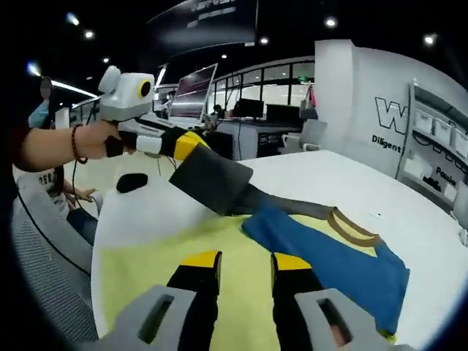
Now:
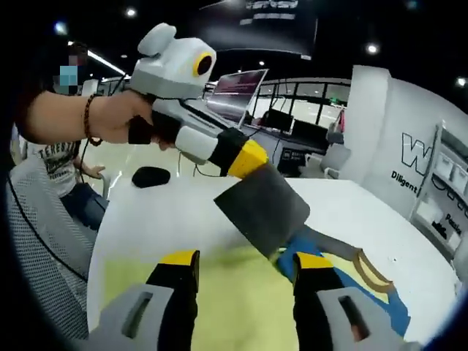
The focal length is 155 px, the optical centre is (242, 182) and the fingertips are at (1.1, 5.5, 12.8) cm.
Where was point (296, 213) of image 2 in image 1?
[233, 175]
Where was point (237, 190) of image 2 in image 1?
[186, 170]
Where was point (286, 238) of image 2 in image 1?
[233, 199]
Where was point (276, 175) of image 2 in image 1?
[208, 152]
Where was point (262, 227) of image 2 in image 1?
[213, 193]
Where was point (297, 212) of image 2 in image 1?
[234, 174]
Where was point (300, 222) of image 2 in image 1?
[241, 182]
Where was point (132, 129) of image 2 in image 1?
[108, 146]
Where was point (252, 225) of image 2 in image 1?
[207, 196]
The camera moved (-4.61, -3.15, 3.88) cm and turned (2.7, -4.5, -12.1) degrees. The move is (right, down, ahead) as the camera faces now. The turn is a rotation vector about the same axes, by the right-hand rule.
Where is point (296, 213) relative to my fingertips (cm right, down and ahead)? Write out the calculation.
Match in image 1: (233, 175)
Lens distortion: small
Corrected for the turn = (233, 175) rotated by (-2.7, 4.5, 12.1) degrees = (246, 182)
Parallax in x = 246 - 296 = -50 px
Pixels from centre = 246 - 242 = 4 px
Depth = (focal length × move right - pixels from centre × move ahead) / parallax = (155 × (-4.61) - 4 × 3.88) / (-50) = (-714.55 - 15.52) / (-50) = -730.07 / (-50) = 14.6 cm
Right of the camera ≈ 5.4 cm
Down from the camera ≈ 3.1 cm
From the fingertips = (right, down, depth) - fingertips = (5.4, 3.1, 14.6) - (1.1, 5.5, 12.8) = (4.3, -2.4, 1.8) cm
Between the fingers? no
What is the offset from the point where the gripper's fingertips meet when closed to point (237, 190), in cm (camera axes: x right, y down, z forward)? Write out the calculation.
Match in image 1: (186, 170)
Lens distortion: too large to triangulate
Depth ≈ 13.3 cm
Right of the camera = (x - centre x) × depth / focal length = (237 - 242) × 13.3 / 155 = -0.4 cm
Down from the camera = (y - centre y) × depth / focal length = (190 - 182) × 13.3 / 155 = 0.7 cm
From the fingertips = (right, down, depth) - fingertips = (-0.4, 0.7, 13.3) - (1.1, 5.5, 12.8) = (-1.5, -4.8, 0.5) cm
Between the fingers? no
